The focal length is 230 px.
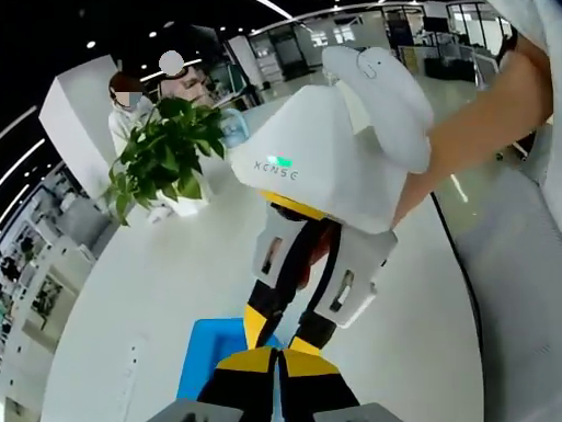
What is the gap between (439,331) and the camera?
214 mm

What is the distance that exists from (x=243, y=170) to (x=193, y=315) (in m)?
0.38

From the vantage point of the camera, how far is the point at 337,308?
0.13 meters

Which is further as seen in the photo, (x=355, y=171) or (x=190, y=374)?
(x=190, y=374)

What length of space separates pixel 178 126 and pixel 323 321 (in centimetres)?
55.0

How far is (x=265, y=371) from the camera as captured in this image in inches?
3.08

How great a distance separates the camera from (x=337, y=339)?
0.27 metres

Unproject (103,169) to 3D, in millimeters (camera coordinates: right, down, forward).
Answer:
(-2158, -568, 2182)

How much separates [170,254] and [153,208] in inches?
10.96

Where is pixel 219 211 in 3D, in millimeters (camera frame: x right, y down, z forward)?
(-166, -1, 611)

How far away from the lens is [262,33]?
4.18 m

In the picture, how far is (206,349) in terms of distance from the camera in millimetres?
294

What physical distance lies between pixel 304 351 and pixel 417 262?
25.3 centimetres

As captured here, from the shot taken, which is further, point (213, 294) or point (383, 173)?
point (213, 294)

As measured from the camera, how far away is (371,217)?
3.75 inches

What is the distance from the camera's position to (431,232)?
12.85 inches

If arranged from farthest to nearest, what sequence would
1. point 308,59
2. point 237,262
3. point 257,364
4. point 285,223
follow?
1. point 308,59
2. point 237,262
3. point 285,223
4. point 257,364

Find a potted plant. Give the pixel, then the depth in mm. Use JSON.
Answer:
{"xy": [162, 159], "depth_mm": 467}
